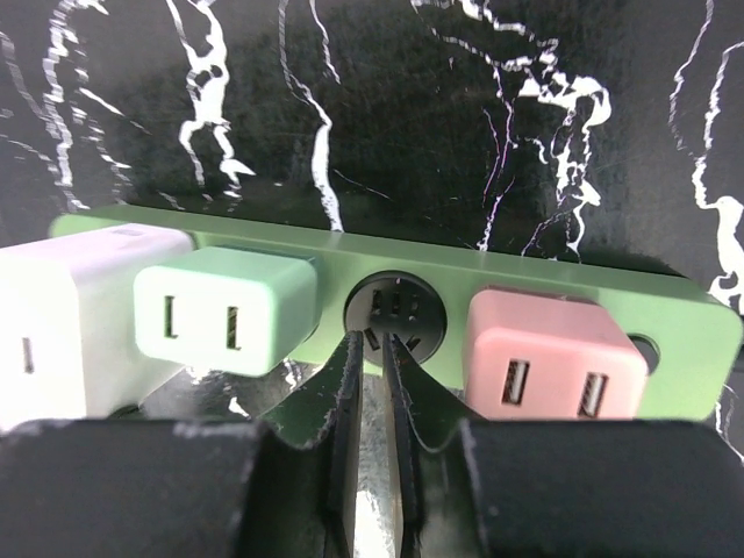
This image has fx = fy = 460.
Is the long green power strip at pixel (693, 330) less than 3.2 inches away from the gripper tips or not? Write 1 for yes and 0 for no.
0
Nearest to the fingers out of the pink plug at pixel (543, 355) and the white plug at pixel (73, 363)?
pink plug
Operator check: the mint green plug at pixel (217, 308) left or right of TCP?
left
